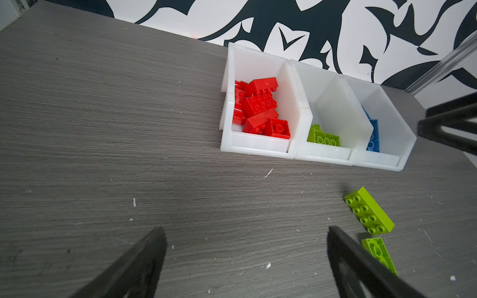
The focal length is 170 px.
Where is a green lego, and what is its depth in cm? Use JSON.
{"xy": [366, 209], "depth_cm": 25.9}
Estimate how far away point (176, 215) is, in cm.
20.5
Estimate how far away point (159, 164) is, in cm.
23.1
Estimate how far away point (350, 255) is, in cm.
7.4
